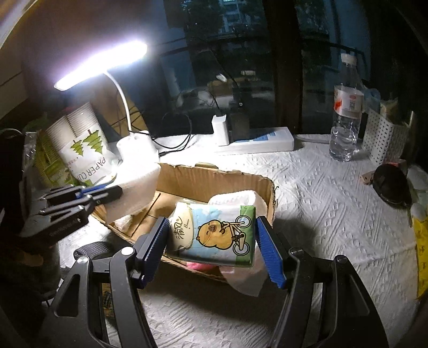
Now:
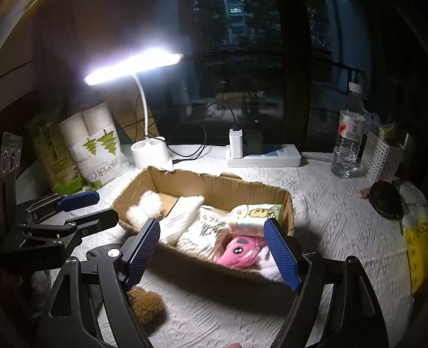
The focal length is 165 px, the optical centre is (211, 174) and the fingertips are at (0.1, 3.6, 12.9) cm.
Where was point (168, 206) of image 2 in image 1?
[150, 201]
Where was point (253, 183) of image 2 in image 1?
[231, 172]
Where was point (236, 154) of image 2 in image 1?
[221, 141]
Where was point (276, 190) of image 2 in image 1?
[257, 178]
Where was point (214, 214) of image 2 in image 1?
[190, 208]
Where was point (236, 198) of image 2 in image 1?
[215, 189]
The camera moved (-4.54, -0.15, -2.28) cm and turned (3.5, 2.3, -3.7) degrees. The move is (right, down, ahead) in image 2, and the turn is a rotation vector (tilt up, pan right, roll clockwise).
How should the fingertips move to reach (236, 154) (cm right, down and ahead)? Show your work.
In image 1: (221, 141)
Lens distortion: small
Without the rotation = (221, 141) rotated by (-3.5, -2.3, 3.7) degrees = (216, 152)
Parallax in x = 216 - 236 = -20 px
Pixels from centre = 216 - 211 = 5 px
Depth = (focal length * move right - pixels from centre * move ahead) / parallax = (165 * (-4.54) - 5 * (-2.28)) / (-20) = (-749.1 - (-11.4)) / (-20) = -737.7 / (-20) = 36.9 cm
Right of the camera = (x - centre x) * depth / focal length = (236 - 211) * 36.9 / 165 = 5.6 cm
Down from the camera = (y - centre y) * depth / focal length = (154 - 174) * 36.9 / 165 = -4.5 cm
Offset = (right, down, depth) - fingertips = (5.6, -4.5, 36.9) - (0.1, 3.6, 12.9) = (5.5, -8.1, 24.0) cm
Between the fingers? no
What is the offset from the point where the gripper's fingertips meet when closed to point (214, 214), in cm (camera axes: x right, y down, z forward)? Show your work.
In image 1: (190, 208)
Lens distortion: small
Without the rotation = (190, 208) rotated by (-3.5, -2.3, 3.7) degrees = (180, 217)
Parallax in x = 180 - 214 = -34 px
Pixels from centre = 180 - 211 = -31 px
Depth = (focal length * move right - pixels from centre * move ahead) / parallax = (165 * (-4.54) - (-31) * (-2.28)) / (-34) = (-749.1 - 70.68) / (-34) = -819.78 / (-34) = 24.1 cm
Right of the camera = (x - centre x) * depth / focal length = (214 - 211) * 24.1 / 165 = 0.4 cm
Down from the camera = (y - centre y) * depth / focal length = (214 - 174) * 24.1 / 165 = 5.8 cm
Offset = (right, down, depth) - fingertips = (0.4, 5.8, 24.1) - (0.1, 3.6, 12.9) = (0.3, 2.2, 11.2) cm
Between the fingers? no
